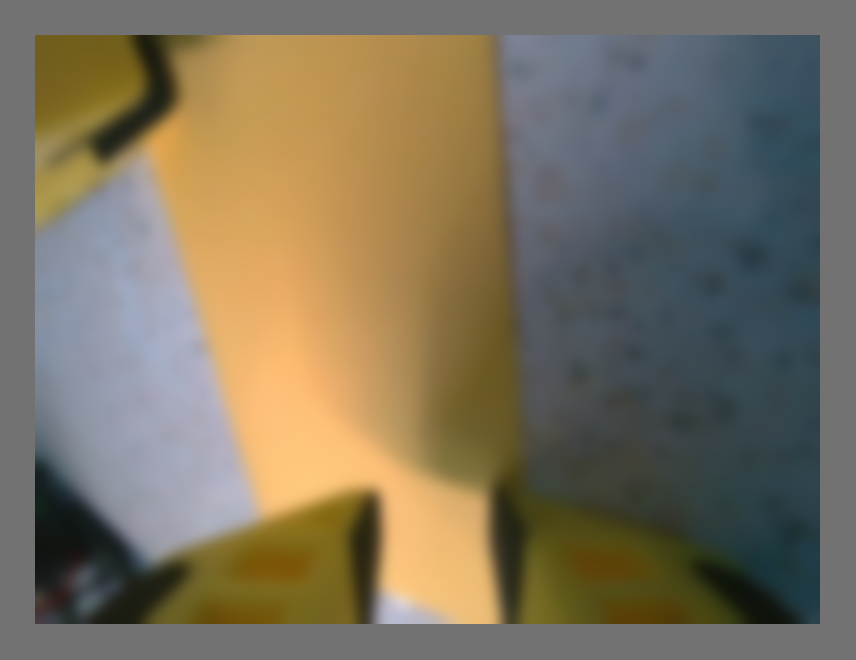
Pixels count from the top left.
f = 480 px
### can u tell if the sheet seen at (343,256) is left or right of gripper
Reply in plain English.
To reach the sheet seen at (343,256), the hand has to go left.

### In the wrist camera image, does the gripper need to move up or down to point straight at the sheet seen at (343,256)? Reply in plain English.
Aiming the end effector at the sheet seen at (343,256) requires, in the camera image, a move up.

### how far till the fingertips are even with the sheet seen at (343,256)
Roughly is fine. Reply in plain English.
Only counting the approach direction, the sheet seen at (343,256) is forward of the fingertip plane by 0.02 m.

